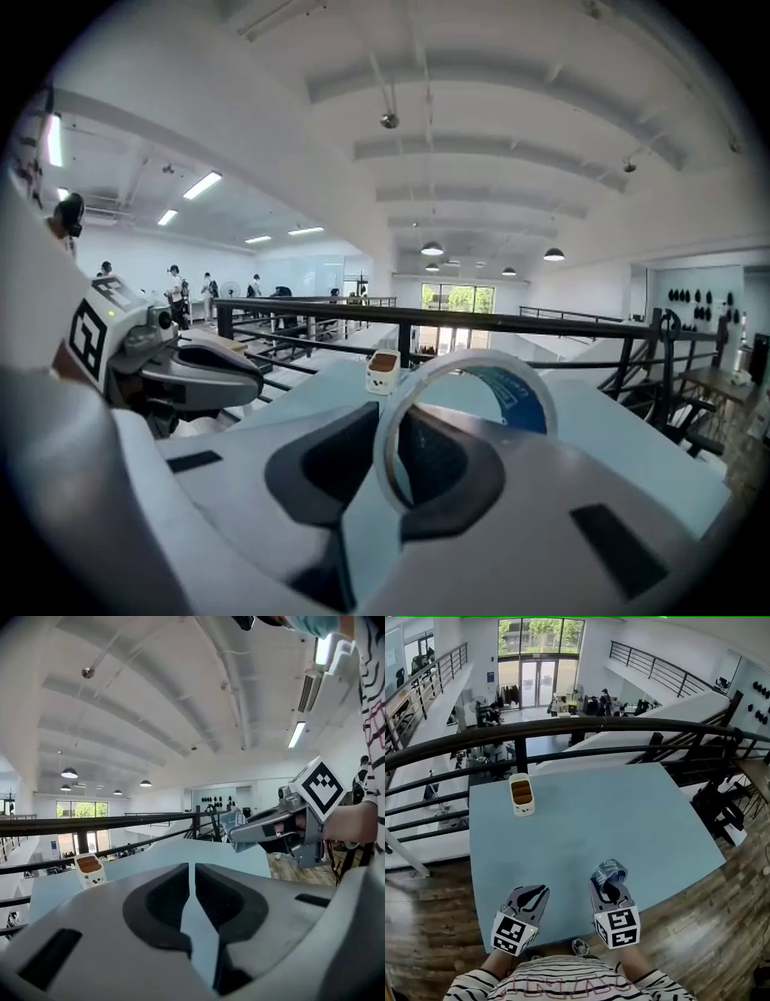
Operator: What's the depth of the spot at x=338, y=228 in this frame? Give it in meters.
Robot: About 2.85 meters
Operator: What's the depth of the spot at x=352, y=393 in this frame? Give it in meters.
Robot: About 0.55 meters
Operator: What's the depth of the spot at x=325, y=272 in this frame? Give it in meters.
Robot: About 4.67 meters
